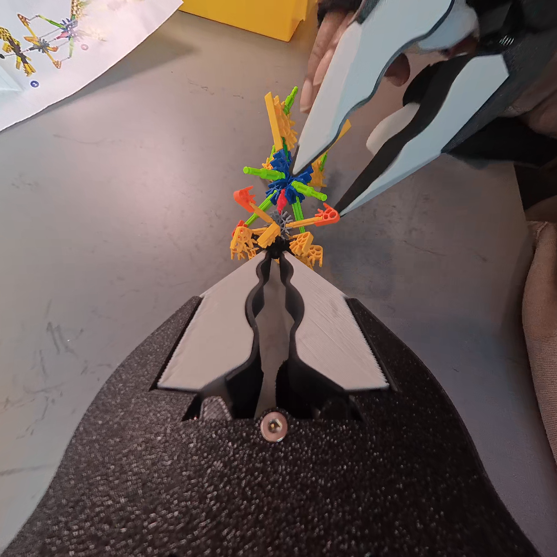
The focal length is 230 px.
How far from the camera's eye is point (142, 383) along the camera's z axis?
64 millimetres

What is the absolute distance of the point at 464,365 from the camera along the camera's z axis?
164mm

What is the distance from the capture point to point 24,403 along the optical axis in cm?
12.9

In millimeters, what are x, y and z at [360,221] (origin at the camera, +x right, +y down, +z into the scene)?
(73, -51, 206)

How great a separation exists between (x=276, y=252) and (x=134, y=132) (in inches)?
7.73

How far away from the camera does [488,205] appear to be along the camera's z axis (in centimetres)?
23.1

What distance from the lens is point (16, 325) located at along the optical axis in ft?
0.472

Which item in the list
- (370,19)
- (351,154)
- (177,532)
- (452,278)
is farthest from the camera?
(351,154)

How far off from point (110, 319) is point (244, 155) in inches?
7.00

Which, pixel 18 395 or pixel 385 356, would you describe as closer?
pixel 385 356

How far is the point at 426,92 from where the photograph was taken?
12.8cm

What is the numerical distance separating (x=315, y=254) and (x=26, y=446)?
186mm

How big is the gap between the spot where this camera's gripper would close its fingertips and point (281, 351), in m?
0.063

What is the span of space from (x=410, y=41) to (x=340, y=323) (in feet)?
0.422

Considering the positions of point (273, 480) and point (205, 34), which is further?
point (205, 34)

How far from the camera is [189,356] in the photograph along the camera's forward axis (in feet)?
0.237

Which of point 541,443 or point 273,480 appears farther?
point 541,443

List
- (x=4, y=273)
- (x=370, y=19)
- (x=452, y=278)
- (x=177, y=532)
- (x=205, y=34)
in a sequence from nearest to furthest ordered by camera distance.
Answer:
(x=177, y=532)
(x=370, y=19)
(x=4, y=273)
(x=452, y=278)
(x=205, y=34)

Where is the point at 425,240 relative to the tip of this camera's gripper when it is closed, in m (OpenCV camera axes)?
(0.129, -0.019, 0.052)

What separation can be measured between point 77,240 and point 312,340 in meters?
0.189

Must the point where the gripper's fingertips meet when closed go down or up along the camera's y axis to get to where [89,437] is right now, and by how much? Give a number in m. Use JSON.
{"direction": "down", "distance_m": 0.051}

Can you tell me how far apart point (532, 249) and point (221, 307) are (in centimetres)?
28.6

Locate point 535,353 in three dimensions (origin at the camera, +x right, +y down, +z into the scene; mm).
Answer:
(186, 54, 168)

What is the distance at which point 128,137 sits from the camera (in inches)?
8.51

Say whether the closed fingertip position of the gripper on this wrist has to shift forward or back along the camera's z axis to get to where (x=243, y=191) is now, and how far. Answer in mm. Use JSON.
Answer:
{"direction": "back", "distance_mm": 26}

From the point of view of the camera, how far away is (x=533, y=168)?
0.854 ft

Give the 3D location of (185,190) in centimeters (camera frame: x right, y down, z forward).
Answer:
(-7.9, -7.5, 19.9)
